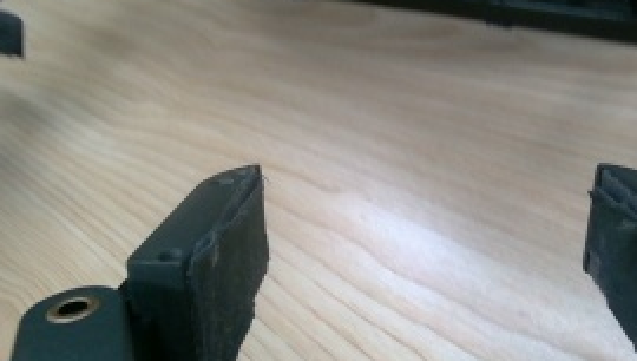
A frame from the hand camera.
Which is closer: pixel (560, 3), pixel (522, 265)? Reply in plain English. For pixel (560, 3) versus pixel (522, 265), closer to the camera is pixel (522, 265).
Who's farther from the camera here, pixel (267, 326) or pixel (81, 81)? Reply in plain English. Of pixel (267, 326) and pixel (81, 81), the more distant from the viewpoint is pixel (81, 81).
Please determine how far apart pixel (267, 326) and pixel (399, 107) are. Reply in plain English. The real-world distance between pixel (267, 326) and pixel (399, 107) is approximately 10.4 centimeters.
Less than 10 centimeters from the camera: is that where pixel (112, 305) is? Yes
